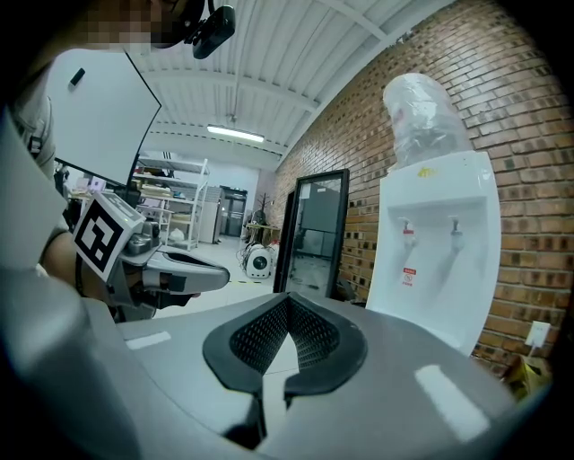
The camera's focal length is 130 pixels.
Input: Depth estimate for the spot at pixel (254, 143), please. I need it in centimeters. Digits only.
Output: 323.8
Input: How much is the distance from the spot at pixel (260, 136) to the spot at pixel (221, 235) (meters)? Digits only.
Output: 3.133
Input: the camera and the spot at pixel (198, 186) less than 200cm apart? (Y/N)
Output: N
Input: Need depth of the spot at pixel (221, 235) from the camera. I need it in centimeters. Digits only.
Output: 410.6
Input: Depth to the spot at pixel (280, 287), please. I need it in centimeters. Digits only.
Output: 88.3
